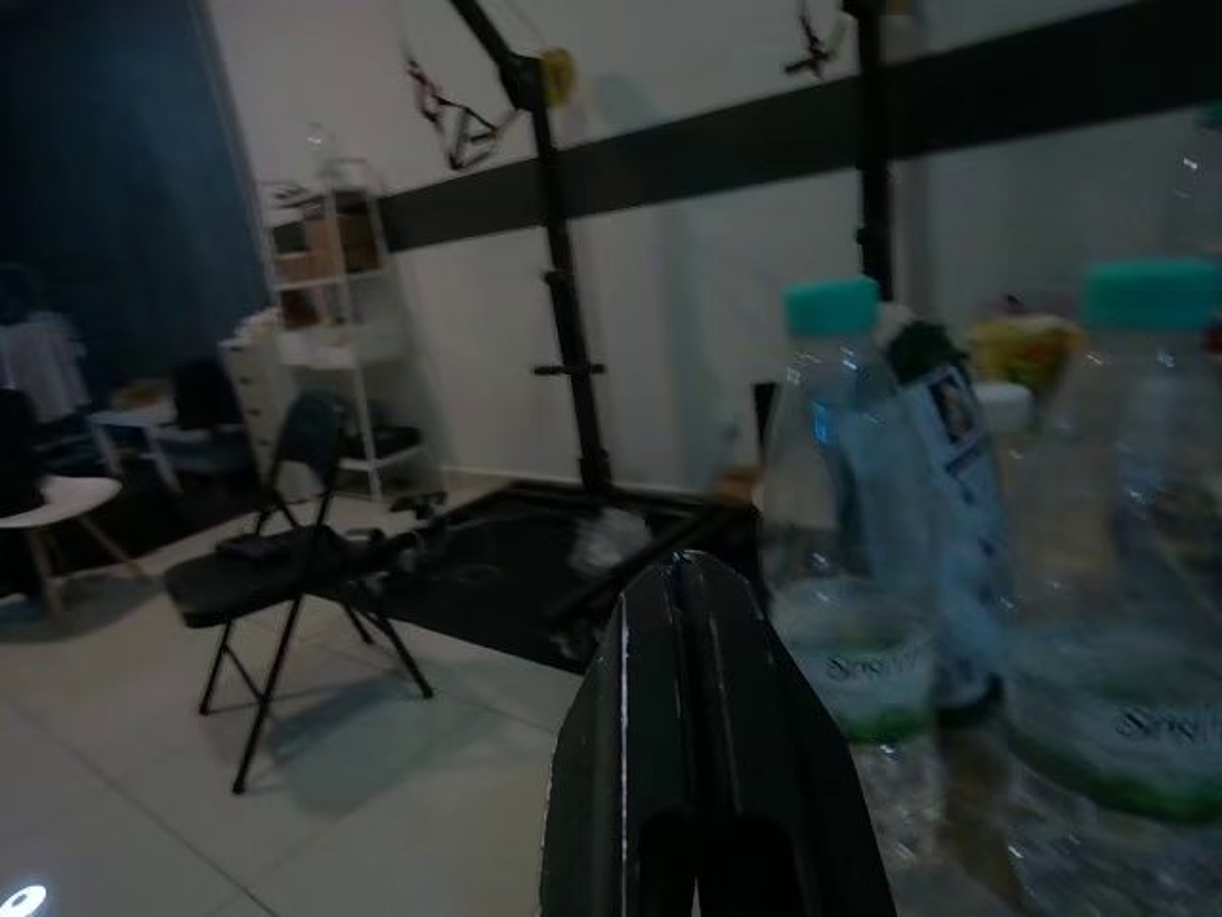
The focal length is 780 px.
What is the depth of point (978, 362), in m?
0.704
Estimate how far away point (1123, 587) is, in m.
0.198
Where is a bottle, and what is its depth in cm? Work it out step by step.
Pixel: (846, 545)
Edge pixels: (765, 576), (929, 572)
Apparent size = √((929 - 765)² + (576 - 572)²) = 164 px
Physical size ≈ 5.6 cm
Distance from the camera = focal length · physical size / apparent size = 780 · 5.6 / 164 = 26.6 cm
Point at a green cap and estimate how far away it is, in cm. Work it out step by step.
Pixel: (837, 306)
Edge pixels: (785, 309), (876, 305)
Apparent size = √((876 - 785)² + (309 - 305)²) = 91 px
Physical size ≈ 2.9 cm
Distance from the camera = focal length · physical size / apparent size = 780 · 2.9 / 91 = 24.9 cm
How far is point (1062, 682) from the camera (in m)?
0.214
